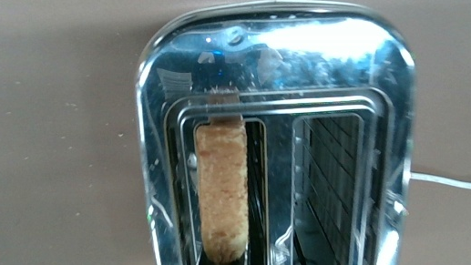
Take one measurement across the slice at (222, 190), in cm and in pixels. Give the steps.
Actual size ≈ 2.0 cm
Opposite edges: (198, 191), (247, 190)
Size in the image = √((247 − 198)² + (191 − 190)²) = 49 px
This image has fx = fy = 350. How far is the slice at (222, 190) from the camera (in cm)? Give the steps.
Distance from the camera = focal length × actual size / size in the image = 350 × 2.0 / 49 = 14.3 cm
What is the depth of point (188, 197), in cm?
19.3
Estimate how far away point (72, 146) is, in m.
0.367
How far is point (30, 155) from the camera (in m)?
0.367
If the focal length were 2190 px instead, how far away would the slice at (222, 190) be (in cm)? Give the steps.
Distance from the camera = focal length × actual size / size in the image = 2190 × 2.0 / 49 = 89.4 cm
